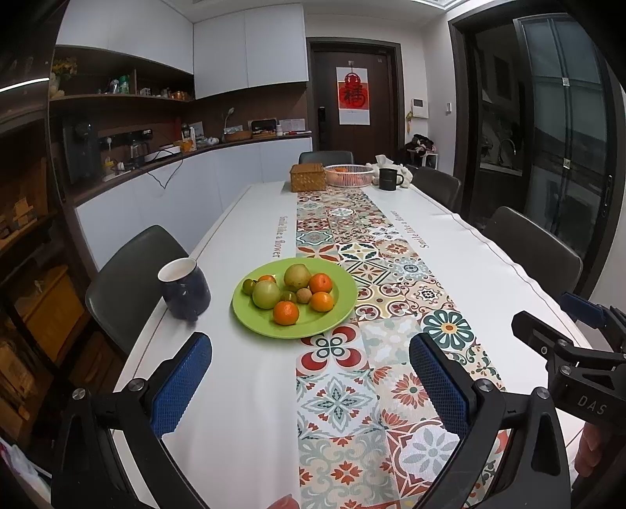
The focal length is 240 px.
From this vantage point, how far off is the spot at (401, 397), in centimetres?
Approximately 25.2cm

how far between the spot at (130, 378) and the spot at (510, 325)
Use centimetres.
Approximately 65.6cm

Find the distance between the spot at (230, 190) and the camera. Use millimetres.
Approximately 2063mm

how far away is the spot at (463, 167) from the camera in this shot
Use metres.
Approximately 1.667m

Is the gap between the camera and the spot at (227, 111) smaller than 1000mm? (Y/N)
N

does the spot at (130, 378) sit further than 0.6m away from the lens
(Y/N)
N

